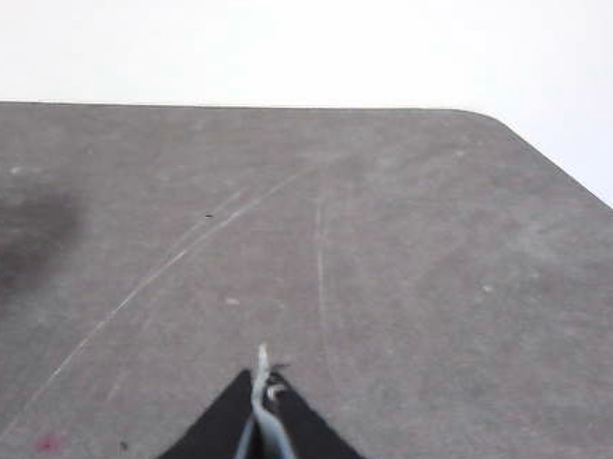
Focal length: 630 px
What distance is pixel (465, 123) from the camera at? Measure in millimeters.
797 mm.
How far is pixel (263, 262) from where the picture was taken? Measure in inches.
18.4 in.
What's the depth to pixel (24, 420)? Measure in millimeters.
308 mm.
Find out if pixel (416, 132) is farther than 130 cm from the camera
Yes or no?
No.
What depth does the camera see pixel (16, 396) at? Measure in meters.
0.321 m.
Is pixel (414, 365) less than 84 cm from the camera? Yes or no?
Yes.
